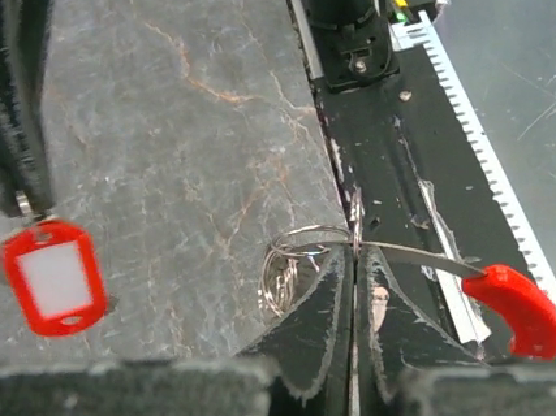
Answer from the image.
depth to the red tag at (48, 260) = 150 mm
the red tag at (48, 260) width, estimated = 22 mm
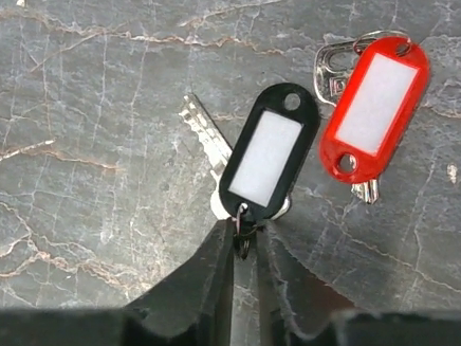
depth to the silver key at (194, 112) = 160 mm
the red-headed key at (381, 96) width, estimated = 23 mm
